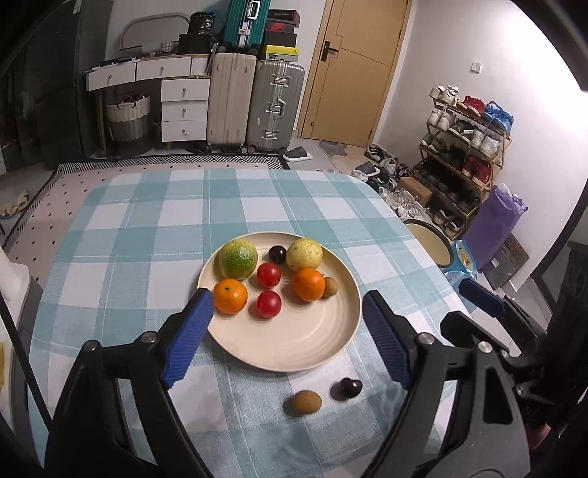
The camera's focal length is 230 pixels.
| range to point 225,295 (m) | 0.252 |
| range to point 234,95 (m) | 1.448 |
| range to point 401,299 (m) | 0.341 |
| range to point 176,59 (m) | 1.072 |
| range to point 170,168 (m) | 1.429 |
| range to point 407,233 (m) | 0.495 |
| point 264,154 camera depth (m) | 1.865 |
